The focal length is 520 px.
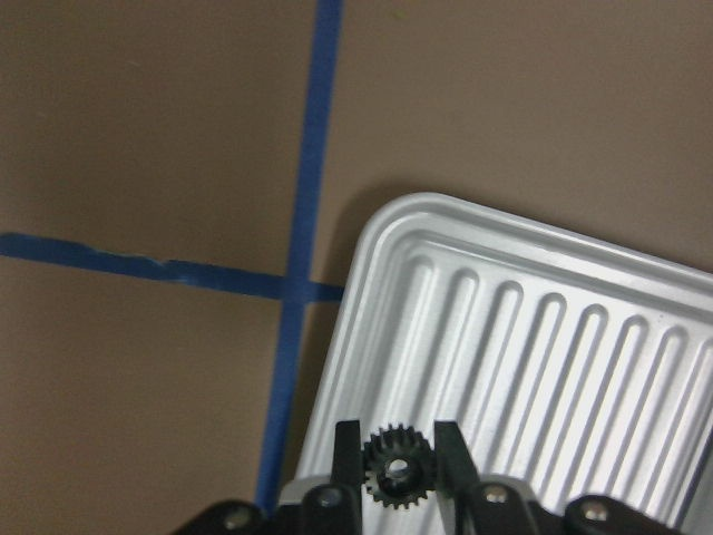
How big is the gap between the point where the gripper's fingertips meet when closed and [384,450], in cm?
2.5

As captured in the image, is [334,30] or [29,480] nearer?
[334,30]

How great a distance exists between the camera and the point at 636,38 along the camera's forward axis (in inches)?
8.40

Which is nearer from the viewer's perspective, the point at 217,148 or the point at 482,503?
the point at 482,503

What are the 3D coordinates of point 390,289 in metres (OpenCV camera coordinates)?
(0.013, 0.009, 0.220)

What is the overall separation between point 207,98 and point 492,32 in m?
0.12

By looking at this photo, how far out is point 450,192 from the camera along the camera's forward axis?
217 millimetres

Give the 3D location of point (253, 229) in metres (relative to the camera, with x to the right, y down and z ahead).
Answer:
(-0.043, -0.016, 0.213)

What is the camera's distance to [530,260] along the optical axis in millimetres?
222

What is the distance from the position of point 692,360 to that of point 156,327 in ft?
0.79

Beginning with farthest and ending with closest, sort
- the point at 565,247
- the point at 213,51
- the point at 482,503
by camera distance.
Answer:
1. the point at 565,247
2. the point at 213,51
3. the point at 482,503

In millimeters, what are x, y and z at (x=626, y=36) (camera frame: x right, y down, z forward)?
(110, -95, 213)

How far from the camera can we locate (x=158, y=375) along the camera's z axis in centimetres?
22.0

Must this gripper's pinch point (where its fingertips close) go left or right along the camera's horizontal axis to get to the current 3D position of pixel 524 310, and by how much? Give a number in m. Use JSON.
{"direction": "right", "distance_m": 0.061}

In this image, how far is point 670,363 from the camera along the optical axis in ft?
0.78

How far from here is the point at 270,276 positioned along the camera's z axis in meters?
0.22

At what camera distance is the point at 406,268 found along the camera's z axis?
0.22m

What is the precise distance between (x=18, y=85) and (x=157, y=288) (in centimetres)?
9.2

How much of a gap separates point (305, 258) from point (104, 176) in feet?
0.28

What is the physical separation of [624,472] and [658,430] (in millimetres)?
25

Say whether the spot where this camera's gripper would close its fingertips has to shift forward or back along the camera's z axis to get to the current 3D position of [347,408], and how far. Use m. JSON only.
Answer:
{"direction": "forward", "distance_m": 0.067}

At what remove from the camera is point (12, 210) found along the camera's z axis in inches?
8.01

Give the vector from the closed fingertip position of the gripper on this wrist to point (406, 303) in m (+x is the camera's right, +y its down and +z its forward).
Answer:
(0.008, -0.042, 0.061)

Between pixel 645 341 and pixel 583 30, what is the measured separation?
0.14m

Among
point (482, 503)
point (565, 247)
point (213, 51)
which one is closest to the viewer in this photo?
point (482, 503)

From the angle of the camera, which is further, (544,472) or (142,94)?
(544,472)

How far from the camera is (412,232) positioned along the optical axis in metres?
0.21
